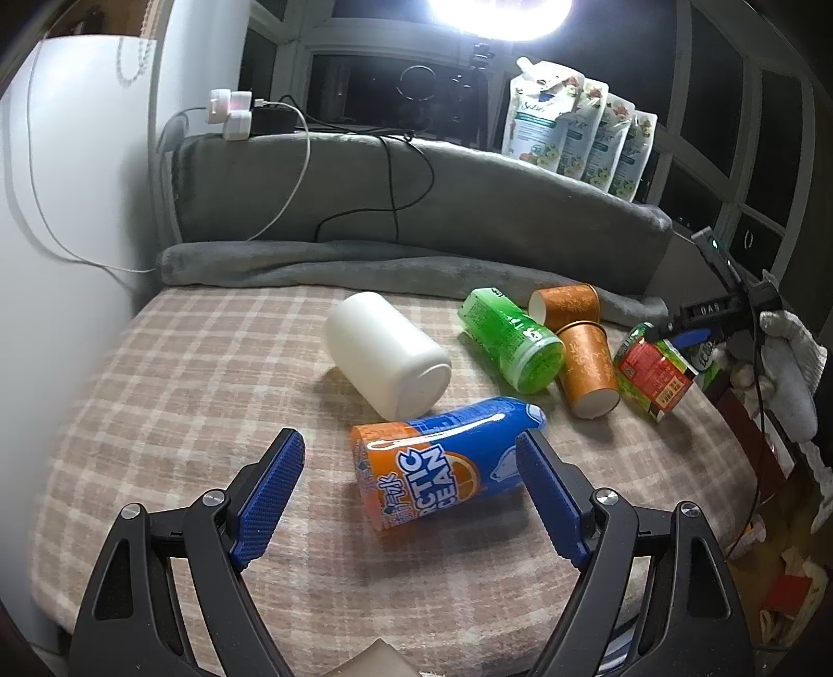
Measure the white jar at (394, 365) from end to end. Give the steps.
Real size ≈ 11.3 cm
Edge pixels: (336, 306), (433, 404)
Apparent size = √((433 - 336)² + (404 - 306)²) = 138 px
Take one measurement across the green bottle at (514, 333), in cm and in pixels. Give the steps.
Real size ≈ 5.6 cm
Edge pixels: (490, 357), (530, 318)
Apparent size = √((530 - 490)² + (357 - 318)²) = 56 px
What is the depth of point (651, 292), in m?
0.506
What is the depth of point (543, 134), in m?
0.428
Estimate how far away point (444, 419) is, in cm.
19.2
